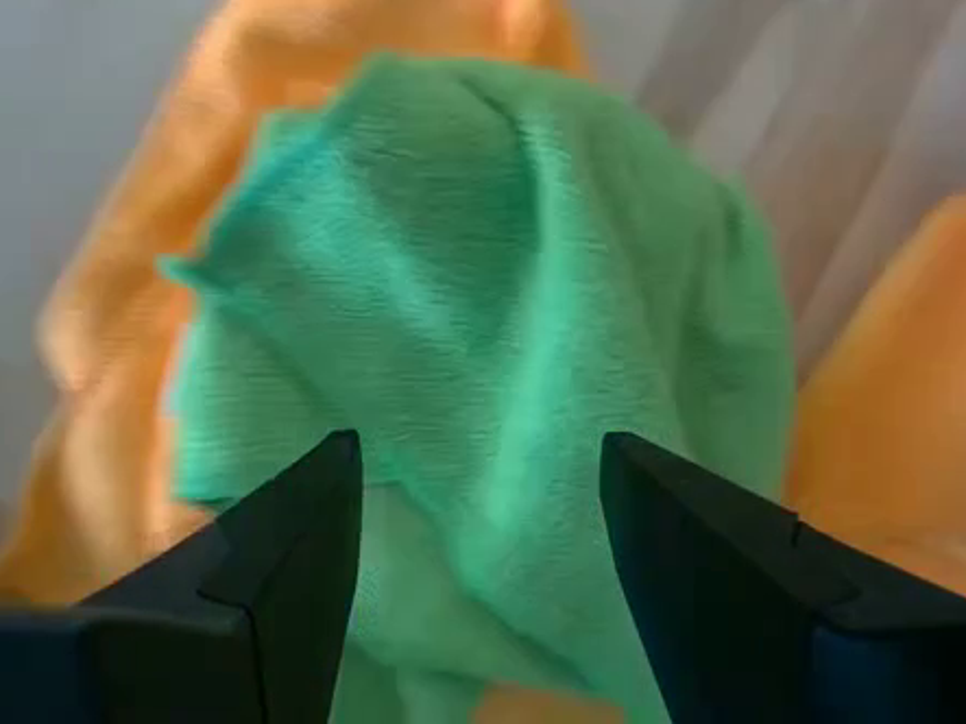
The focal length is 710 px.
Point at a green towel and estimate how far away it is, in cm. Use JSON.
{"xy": [485, 275], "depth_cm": 15.3}
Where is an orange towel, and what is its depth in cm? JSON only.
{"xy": [954, 408], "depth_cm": 21.2}
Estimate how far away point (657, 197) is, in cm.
17.2
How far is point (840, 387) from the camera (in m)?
0.221
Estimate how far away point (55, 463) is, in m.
0.195
